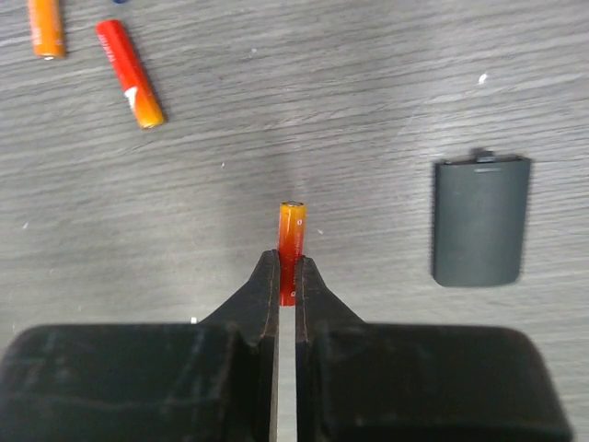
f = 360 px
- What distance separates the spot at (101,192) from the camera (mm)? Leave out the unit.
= 168
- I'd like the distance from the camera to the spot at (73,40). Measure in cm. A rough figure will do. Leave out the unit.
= 15
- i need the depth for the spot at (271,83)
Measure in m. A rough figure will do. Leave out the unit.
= 0.15
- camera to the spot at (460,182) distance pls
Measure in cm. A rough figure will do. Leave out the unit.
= 15
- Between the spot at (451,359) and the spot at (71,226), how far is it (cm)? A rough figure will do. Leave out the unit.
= 19
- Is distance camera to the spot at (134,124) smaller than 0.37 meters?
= yes
